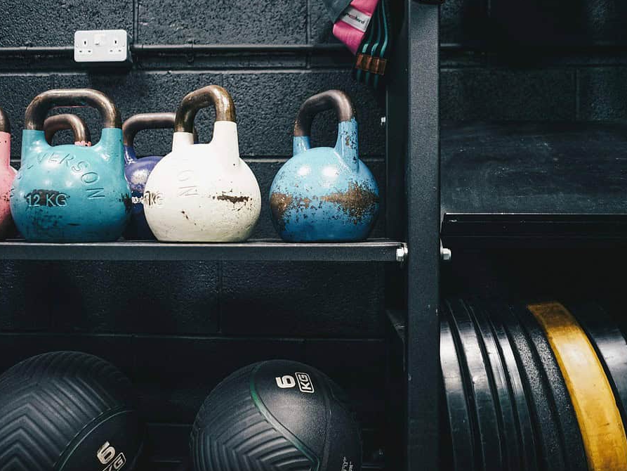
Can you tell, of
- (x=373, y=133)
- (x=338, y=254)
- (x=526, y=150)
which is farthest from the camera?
(x=373, y=133)

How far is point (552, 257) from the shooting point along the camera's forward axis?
136cm

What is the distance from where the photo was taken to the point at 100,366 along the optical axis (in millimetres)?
1068

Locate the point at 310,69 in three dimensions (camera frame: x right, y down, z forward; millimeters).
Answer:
(-8, -458, 1391)

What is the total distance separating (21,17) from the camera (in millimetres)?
1448

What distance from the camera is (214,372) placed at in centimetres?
142

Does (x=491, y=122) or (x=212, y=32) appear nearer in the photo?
(x=491, y=122)

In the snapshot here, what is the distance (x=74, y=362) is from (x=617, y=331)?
1076mm

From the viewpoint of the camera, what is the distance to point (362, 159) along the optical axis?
1.39 m

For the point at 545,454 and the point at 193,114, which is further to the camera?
the point at 193,114

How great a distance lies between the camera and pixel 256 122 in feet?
4.62

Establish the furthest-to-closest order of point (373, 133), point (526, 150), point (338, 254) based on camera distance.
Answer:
point (373, 133)
point (526, 150)
point (338, 254)

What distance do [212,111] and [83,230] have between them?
0.61 meters

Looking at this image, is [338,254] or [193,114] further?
[193,114]

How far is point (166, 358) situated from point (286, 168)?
0.74 m

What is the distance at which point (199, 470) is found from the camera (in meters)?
0.93

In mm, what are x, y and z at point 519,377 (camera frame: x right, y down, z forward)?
(374, 257, 911)

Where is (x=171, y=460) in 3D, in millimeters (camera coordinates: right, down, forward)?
(-388, 616, 1384)

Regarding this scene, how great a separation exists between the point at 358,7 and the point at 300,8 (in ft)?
0.86

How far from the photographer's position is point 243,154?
4.63 feet

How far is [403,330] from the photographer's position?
3.13 ft

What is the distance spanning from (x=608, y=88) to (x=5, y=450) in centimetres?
162

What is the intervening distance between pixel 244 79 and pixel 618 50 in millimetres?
1007
